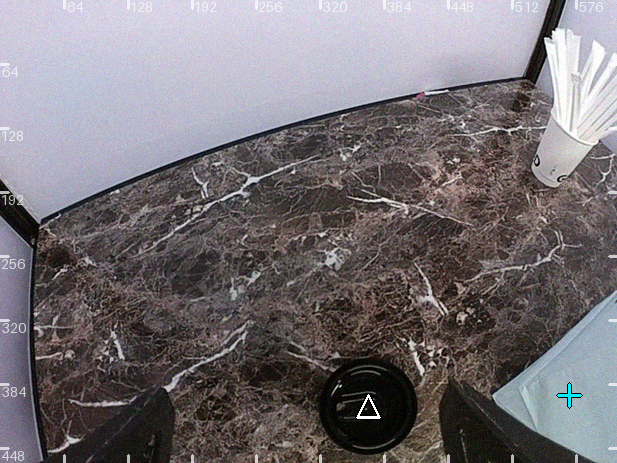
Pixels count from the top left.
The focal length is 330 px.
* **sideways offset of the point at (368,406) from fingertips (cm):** right: 6
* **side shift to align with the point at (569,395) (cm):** right: 30
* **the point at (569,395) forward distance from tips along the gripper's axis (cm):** 10
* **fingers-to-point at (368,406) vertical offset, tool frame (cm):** down: 17
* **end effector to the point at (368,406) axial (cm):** 12
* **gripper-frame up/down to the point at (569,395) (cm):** down: 18
